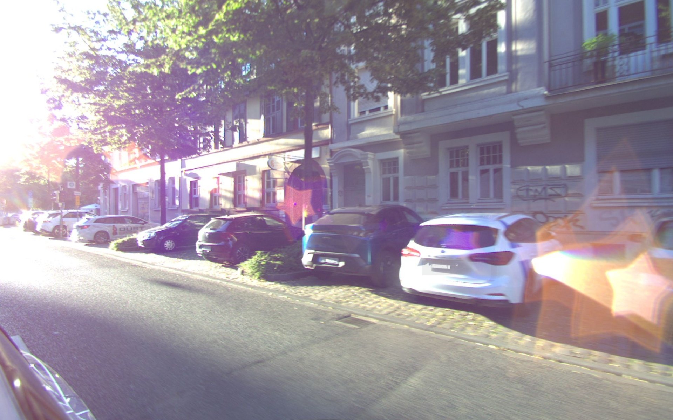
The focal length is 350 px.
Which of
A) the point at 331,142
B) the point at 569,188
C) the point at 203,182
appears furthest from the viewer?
the point at 203,182

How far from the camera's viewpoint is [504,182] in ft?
36.5

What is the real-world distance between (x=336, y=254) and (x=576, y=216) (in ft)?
23.6

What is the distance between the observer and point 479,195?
11524mm

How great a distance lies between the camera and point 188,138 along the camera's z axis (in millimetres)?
16835

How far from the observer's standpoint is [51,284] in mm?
7735

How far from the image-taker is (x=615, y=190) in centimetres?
924

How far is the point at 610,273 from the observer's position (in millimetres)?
8061

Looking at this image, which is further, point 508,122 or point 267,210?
point 267,210

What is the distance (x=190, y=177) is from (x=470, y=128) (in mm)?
19236

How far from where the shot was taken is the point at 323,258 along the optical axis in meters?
7.04

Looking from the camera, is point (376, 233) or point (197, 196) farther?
point (197, 196)

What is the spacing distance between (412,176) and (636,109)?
250 inches

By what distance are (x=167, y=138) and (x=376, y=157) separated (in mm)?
8038

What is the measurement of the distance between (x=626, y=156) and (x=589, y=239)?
2.27 m

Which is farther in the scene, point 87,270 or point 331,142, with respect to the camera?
point 331,142

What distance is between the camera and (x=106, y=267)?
10831 millimetres

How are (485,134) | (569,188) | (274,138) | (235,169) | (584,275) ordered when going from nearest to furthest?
(584,275) < (569,188) < (485,134) < (274,138) < (235,169)

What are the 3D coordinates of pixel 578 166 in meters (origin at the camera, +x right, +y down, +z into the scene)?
(6.76, -1.12, 9.55)

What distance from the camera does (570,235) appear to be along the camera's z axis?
9.70m

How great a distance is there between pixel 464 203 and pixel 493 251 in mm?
7593

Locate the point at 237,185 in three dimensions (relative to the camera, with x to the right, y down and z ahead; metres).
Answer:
(-5.58, -1.36, 20.89)

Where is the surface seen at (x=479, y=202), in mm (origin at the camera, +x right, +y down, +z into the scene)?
(4874, -205, 11514)
